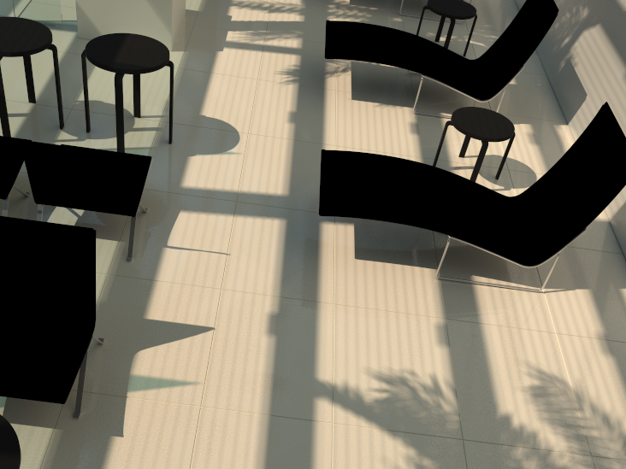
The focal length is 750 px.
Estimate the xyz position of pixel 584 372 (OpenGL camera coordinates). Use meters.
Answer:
(1.89, -0.96, -5.23)

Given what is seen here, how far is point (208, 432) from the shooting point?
4285 millimetres

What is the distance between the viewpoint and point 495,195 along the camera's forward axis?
642cm

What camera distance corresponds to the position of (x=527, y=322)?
5.59m

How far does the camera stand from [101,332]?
4.82m

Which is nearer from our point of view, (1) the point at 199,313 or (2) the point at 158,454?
(2) the point at 158,454

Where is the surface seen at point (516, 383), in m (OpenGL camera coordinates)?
(1.38, -1.00, -5.04)

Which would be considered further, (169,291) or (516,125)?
(516,125)

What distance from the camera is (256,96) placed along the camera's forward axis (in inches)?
308

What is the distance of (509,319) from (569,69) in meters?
4.18

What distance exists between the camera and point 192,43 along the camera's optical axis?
28.3ft

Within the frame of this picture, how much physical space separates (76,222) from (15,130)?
4.80ft

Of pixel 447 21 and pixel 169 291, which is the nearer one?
pixel 169 291

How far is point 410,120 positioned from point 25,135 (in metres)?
3.70

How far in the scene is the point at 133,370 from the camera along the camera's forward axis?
4600mm

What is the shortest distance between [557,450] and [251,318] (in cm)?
218

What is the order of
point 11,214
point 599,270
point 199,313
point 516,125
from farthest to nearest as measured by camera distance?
point 516,125 > point 599,270 > point 11,214 > point 199,313

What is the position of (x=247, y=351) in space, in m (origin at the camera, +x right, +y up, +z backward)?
(-0.43, -0.77, -4.89)

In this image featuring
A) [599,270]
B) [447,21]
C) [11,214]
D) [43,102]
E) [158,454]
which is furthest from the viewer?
[447,21]

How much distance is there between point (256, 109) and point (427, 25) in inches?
133

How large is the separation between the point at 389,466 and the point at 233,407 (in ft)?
3.34

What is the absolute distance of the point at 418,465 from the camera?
434 cm

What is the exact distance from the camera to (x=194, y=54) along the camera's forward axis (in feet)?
27.6
